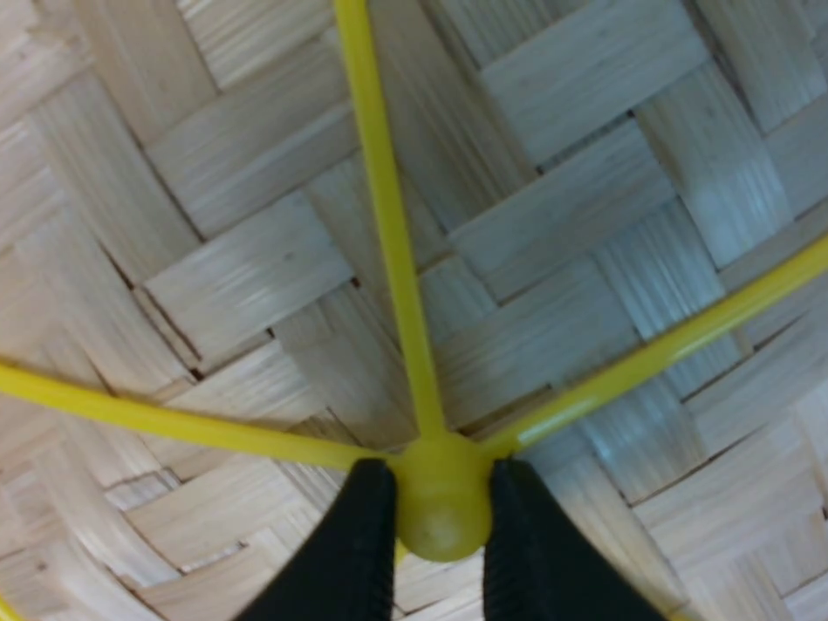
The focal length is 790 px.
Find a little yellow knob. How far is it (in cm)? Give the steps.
Position in the image: (442, 467)
Edge pixels: (440, 436), (450, 561)
Span in the image = √((450 - 440)² + (561 - 436)²) = 125 px
True span ≈ 1.8 cm
Distance from the camera = focal length · true span / span in the image = 790 · 1.8 / 125 = 11.4 cm
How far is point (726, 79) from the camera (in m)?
0.11
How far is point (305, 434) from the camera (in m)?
0.12
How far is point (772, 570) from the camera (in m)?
0.14
